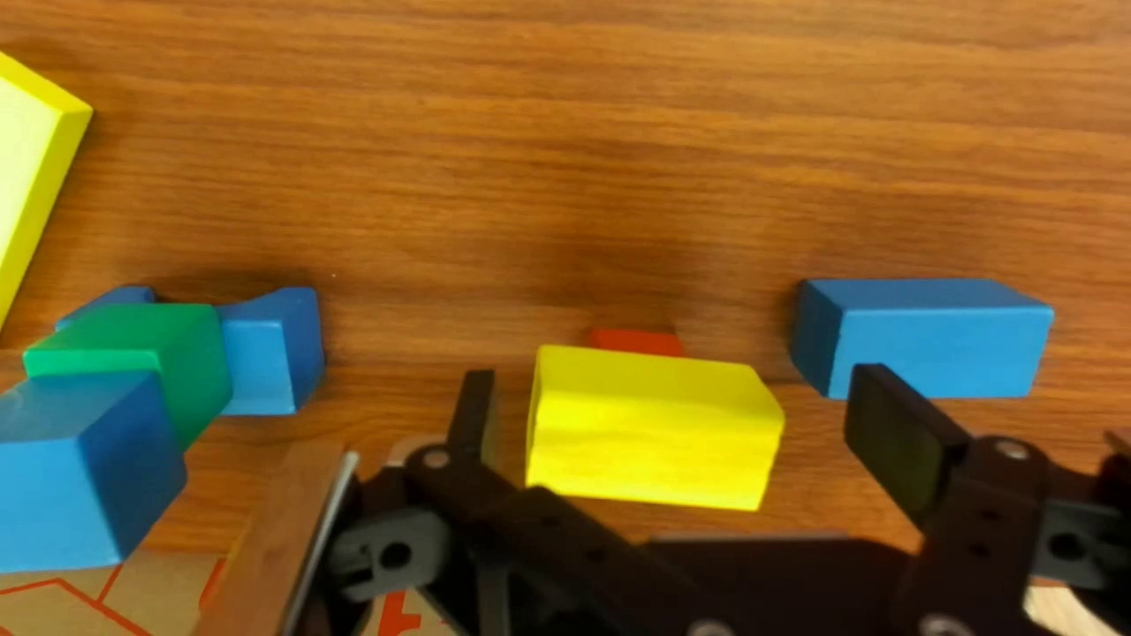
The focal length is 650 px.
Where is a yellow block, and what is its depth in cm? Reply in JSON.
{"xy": [654, 433], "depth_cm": 15.5}
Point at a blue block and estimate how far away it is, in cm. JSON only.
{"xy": [945, 340], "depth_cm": 17.7}
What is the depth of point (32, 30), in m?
0.173
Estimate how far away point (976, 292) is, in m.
0.188
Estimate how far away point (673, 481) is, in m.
0.160
